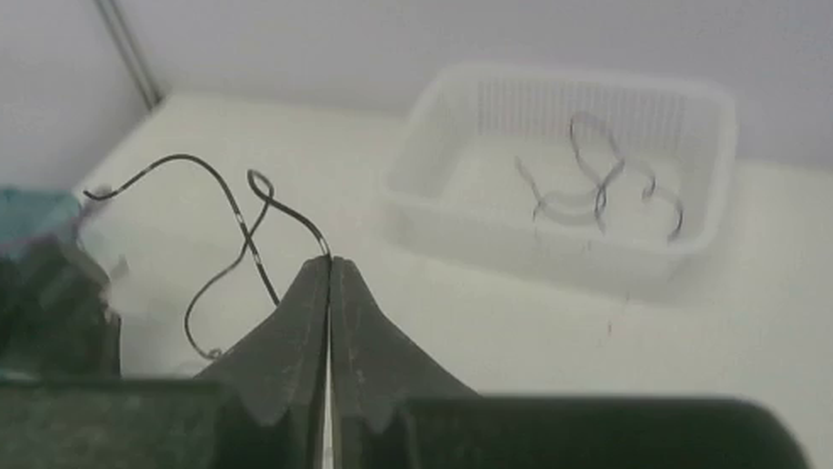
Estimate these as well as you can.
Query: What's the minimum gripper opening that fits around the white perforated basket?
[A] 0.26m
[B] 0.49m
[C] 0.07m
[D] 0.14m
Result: A
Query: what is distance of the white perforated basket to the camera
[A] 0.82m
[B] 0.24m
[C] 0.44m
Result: A
